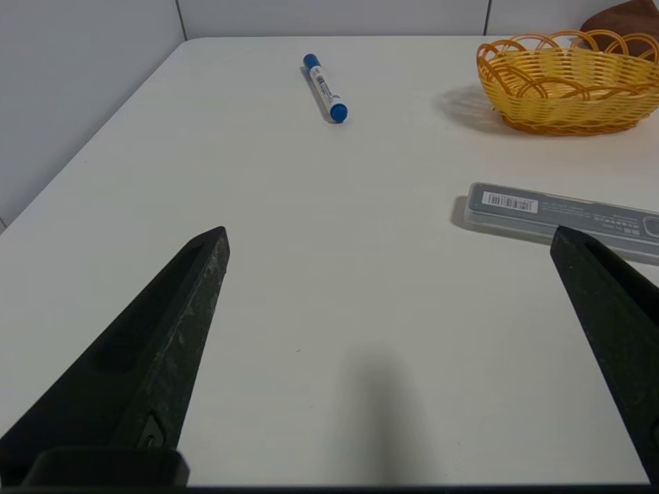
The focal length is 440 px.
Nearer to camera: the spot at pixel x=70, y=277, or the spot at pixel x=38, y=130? spot at pixel x=70, y=277
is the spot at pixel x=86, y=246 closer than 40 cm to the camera yes
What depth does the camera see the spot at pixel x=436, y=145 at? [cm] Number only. 36.9
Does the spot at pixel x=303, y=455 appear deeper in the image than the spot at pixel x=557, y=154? no
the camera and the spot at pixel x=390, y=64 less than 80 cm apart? yes
